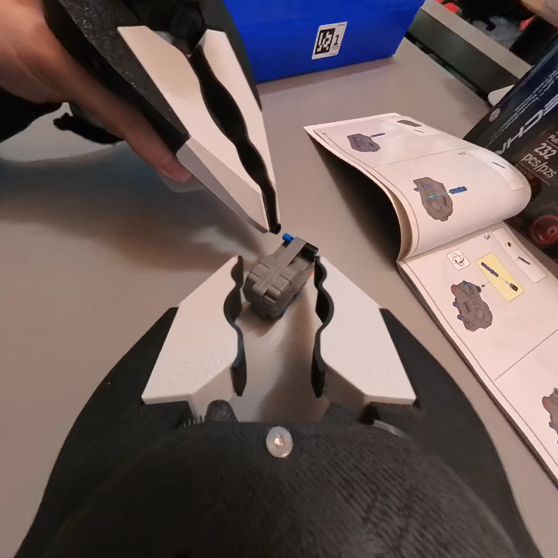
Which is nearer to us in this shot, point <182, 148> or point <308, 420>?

point <182, 148>

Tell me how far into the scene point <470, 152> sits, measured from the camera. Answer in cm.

21.1

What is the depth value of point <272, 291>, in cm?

12.8

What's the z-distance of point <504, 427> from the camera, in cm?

15.1

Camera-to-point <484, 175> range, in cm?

19.1

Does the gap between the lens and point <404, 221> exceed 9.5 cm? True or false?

True

